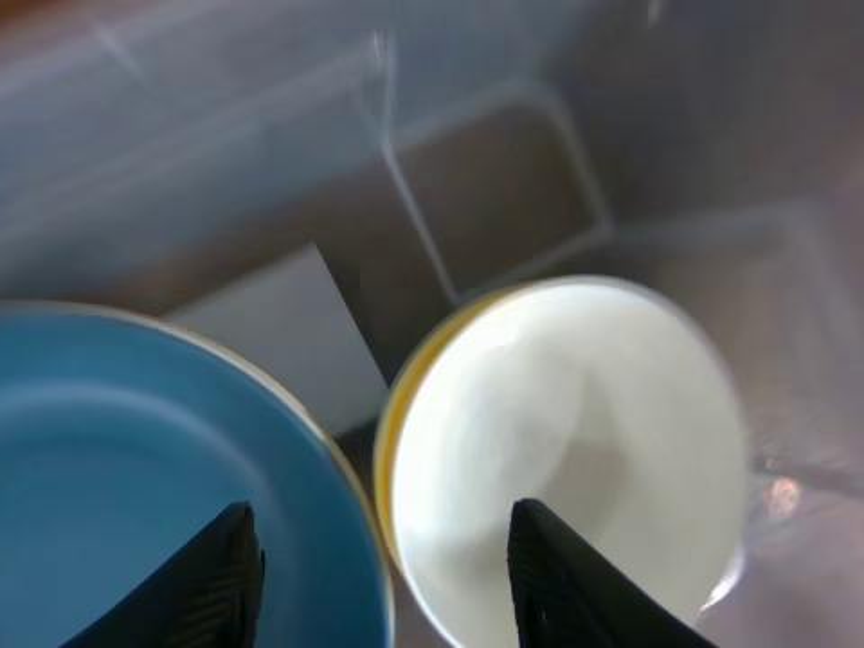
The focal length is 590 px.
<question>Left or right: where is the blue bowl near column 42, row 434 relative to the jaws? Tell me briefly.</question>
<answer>Left, as far as I can tell.</answer>
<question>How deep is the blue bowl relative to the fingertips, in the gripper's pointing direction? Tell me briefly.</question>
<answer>89 millimeters from the fingertips.</answer>
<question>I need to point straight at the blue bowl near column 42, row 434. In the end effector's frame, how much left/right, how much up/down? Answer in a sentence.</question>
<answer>Shift 117 millimeters to the left and 47 millimeters down.</answer>
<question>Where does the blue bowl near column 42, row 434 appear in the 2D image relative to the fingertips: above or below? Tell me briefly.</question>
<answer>In the 2D image, the blue bowl near column 42, row 434 is above the fingertips.</answer>
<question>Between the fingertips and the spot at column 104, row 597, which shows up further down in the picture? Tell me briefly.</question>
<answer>The spot at column 104, row 597 is further down in the picture.</answer>
